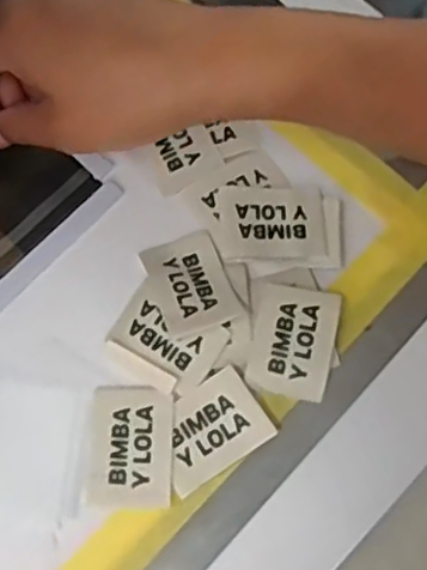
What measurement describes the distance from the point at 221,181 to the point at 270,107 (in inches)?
2.66

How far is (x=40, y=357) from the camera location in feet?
1.049

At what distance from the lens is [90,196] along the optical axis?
0.346 metres

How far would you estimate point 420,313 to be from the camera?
0.340m

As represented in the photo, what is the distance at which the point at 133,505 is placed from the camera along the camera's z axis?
12.02 inches

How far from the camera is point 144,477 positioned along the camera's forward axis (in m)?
0.308

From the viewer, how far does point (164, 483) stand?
1.012 feet

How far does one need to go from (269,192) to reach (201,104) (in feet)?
0.246

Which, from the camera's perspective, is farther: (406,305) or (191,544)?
(406,305)

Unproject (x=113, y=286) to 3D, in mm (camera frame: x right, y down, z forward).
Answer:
(-46, 0, 330)

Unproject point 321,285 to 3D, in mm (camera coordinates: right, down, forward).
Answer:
(49, 0, 337)

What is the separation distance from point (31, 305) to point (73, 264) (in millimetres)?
27

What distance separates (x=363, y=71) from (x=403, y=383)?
146mm

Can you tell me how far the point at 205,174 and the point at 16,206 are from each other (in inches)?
3.67

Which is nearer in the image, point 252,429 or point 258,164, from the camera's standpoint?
point 252,429

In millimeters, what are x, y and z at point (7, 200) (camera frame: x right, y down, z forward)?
(-100, -41, 349)

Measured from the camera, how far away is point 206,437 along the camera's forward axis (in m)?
0.315

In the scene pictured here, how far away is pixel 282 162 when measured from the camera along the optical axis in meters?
0.356

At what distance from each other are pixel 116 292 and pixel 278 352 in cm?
7.7

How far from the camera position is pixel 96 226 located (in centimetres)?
34.0

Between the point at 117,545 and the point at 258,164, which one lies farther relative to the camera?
the point at 258,164
